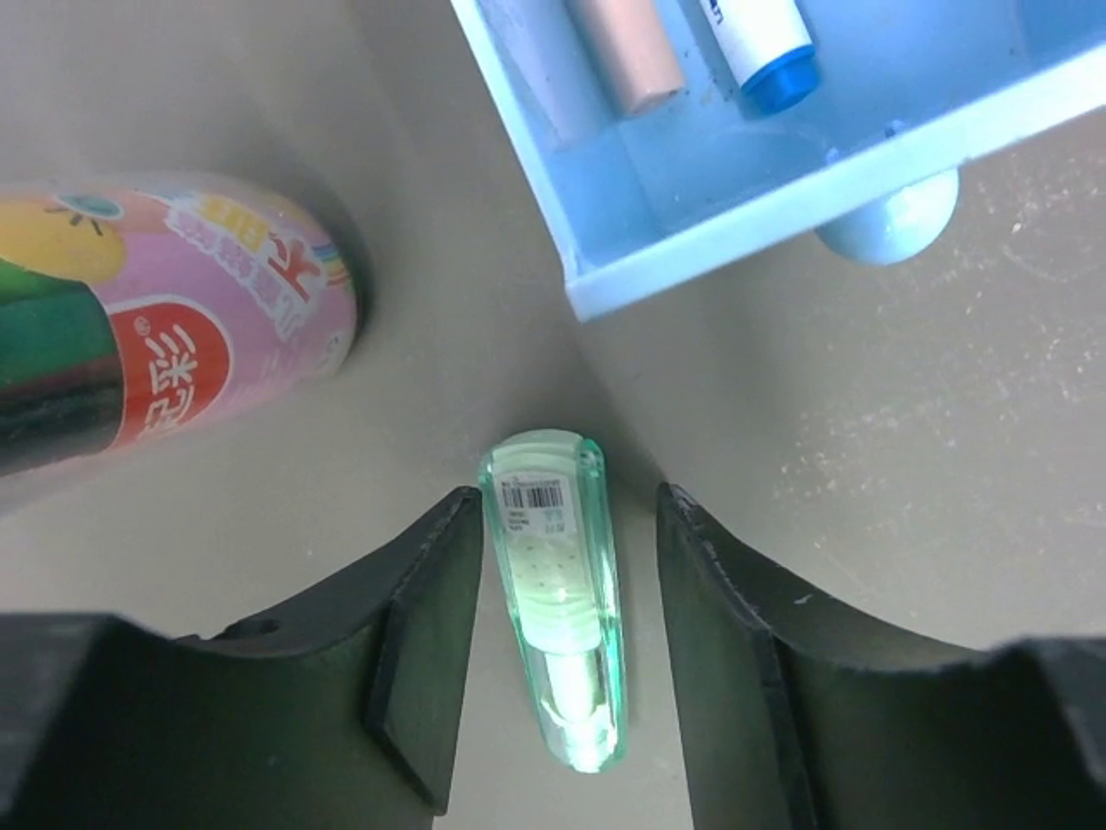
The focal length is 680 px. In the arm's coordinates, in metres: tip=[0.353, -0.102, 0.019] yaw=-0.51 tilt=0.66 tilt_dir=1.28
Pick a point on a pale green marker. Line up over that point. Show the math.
Pale green marker: at (543, 479)
Where the gripper would land: (566, 503)
Offset right in the image ~ -0.002 m
Offset up in the image ~ 0.010 m
Image right, in the arm's axes = (cos(yaw), sin(yaw)) = (cos(-0.51), sin(-0.51)) = (0.873, -0.488)
Image up, in the arm's axes = (-sin(yaw), cos(yaw)) = (0.488, 0.873)
Move = offset right * image right + offset up * image up = -0.002 * (0.873, -0.488) + 0.010 * (0.488, 0.873) = (0.003, 0.010) m
Target = tip + move = (0.353, -0.102) + (0.003, 0.010) = (0.356, -0.092) m
Length of the move = sqrt(0.003**2 + 0.010**2) = 0.010 m
Lined up to begin with (within 0.02 m)? 0.010 < 0.02, so yes
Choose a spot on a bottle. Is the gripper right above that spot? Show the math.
Bottle: at (170, 301)
Where the gripper would land: (566, 503)
Offset right in the image ~ -0.047 m
Offset up in the image ~ 0.047 m
Image right, in the arm's axes = (cos(yaw), sin(yaw)) = (cos(-0.51), sin(-0.51)) = (0.873, -0.488)
Image up, in the arm's axes = (-sin(yaw), cos(yaw)) = (0.488, 0.873)
Move = offset right * image right + offset up * image up = -0.047 * (0.873, -0.488) + 0.047 * (0.488, 0.873) = (-0.018, 0.064) m
Target = tip + move = (0.353, -0.102) + (-0.018, 0.064) = (0.335, -0.038) m
Length of the move = sqrt((-0.018)**2 + 0.064**2) = 0.066 m
Lined up (within 0.02 m)? 0.066 >= 0.02, so no
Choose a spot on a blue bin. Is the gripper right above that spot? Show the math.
Blue bin: at (659, 197)
Where the gripper would land: (566, 503)
Offset right in the image ~ 0.018 m
Offset up in the image ~ 0.064 m
Image right, in the arm's axes = (cos(yaw), sin(yaw)) = (cos(-0.51), sin(-0.51)) = (0.873, -0.488)
Image up, in the arm's axes = (-sin(yaw), cos(yaw)) = (0.488, 0.873)
Move = offset right * image right + offset up * image up = 0.018 * (0.873, -0.488) + 0.064 * (0.488, 0.873) = (0.047, 0.047) m
Target = tip + move = (0.353, -0.102) + (0.047, 0.047) = (0.400, -0.055) m
Length of the move = sqrt(0.047**2 + 0.047**2) = 0.066 m
Lined up (within 0.02 m)? 0.066 >= 0.02, so no
